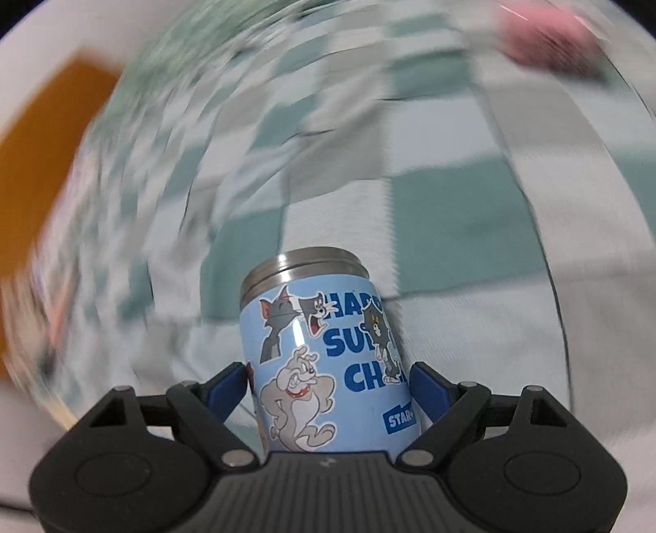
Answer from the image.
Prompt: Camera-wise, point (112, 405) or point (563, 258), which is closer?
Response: Point (112, 405)

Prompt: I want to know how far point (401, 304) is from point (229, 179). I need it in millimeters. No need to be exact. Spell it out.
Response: Two hundred forty-six millimetres

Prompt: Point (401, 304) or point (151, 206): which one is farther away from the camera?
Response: Point (151, 206)

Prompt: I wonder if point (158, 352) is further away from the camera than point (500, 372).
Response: Yes

